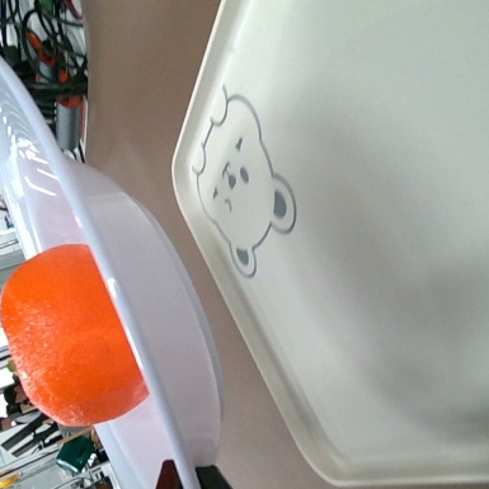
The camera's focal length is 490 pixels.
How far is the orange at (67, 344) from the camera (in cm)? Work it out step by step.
Physical size: about 6.9 cm
Edges: (33, 257), (98, 422)
Apparent size = sqrt((98 - 33)^2 + (422 - 257)^2) = 177 px
Depth = focal length * physical size / apparent size = 490 * 6.9 / 177 = 19.1 cm
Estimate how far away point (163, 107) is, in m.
0.394
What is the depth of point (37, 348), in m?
0.177
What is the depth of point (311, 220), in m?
0.267
